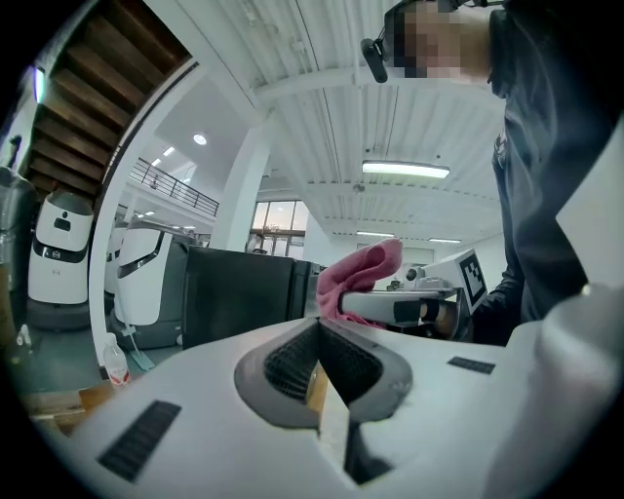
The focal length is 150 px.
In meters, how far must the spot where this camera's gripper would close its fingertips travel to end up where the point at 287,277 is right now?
0.206

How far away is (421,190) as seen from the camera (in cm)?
239.7

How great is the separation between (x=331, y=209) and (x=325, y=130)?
2535 millimetres

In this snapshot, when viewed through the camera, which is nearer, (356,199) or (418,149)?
(418,149)

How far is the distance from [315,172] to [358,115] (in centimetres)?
136.9

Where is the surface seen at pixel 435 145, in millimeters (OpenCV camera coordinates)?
(1616, -1352, 1425)

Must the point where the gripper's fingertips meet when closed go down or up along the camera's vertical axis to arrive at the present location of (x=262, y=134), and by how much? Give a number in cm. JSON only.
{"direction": "up", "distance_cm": 125.7}

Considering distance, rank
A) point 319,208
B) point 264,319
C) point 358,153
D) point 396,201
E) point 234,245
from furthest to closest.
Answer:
point 319,208
point 396,201
point 358,153
point 234,245
point 264,319

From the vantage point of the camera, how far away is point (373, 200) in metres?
3.242

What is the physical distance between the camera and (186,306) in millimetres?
354

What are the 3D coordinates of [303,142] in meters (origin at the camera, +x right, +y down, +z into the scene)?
(-0.172, -1.508, 1.898)

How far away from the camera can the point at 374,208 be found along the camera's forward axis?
3.629 m

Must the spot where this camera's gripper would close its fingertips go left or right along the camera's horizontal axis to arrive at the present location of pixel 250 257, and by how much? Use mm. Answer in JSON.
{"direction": "left", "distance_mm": 163}

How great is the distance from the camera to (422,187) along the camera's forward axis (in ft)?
7.816

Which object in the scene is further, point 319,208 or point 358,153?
point 319,208

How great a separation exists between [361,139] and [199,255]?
2120 millimetres

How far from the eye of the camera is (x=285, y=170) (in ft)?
7.263

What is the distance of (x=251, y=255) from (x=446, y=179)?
10.467ft

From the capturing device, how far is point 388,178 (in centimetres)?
239.9

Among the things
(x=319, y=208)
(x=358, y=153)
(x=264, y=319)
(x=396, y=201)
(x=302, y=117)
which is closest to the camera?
(x=264, y=319)

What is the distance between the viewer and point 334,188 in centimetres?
281.6

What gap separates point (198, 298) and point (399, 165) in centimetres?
221.2

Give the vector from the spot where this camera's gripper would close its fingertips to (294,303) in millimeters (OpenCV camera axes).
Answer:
(-51, 68, 185)

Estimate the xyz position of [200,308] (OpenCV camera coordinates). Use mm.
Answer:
(-334, 183, 345)

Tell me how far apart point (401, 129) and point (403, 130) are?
31 millimetres

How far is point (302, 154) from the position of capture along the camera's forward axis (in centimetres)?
214.7

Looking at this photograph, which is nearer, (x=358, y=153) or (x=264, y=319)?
(x=264, y=319)
